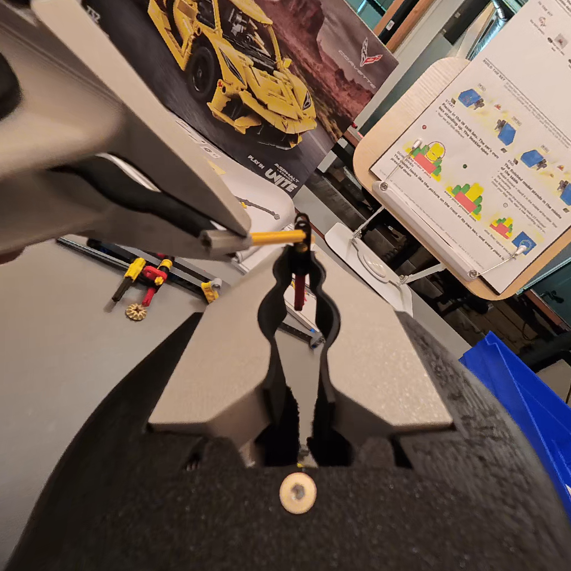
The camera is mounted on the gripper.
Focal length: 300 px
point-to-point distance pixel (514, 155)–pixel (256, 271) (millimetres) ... 518
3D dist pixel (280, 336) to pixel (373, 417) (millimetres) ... 231
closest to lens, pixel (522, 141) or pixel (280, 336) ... pixel (280, 336)
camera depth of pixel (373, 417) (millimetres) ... 64
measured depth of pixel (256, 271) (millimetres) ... 117
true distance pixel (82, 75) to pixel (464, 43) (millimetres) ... 4564
